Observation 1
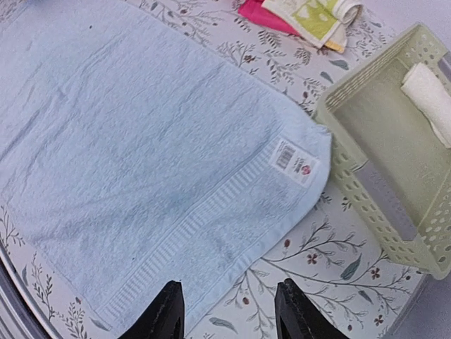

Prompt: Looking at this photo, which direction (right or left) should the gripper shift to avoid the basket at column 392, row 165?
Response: left

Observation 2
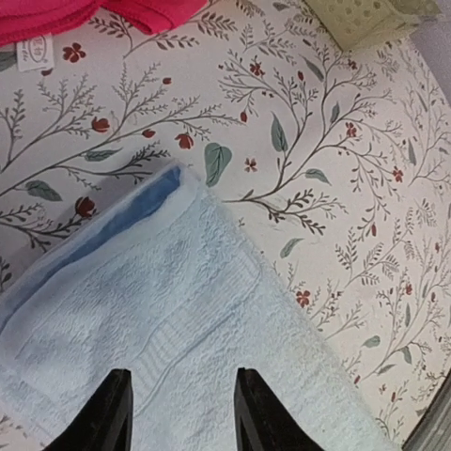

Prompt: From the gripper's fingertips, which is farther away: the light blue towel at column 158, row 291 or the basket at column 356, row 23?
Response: basket

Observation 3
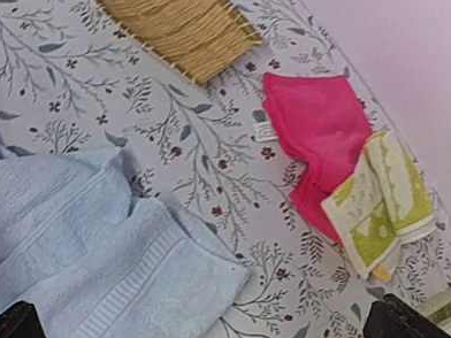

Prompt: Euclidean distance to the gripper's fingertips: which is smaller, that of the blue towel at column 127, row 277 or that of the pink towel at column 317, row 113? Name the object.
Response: blue towel

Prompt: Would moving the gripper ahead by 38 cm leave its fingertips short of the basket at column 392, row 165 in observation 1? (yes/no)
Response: No.

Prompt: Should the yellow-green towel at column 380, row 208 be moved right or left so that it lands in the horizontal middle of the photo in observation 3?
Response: left

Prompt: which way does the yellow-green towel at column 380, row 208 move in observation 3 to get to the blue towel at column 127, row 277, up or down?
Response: down

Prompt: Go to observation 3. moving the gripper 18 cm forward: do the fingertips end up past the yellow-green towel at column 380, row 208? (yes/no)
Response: No.

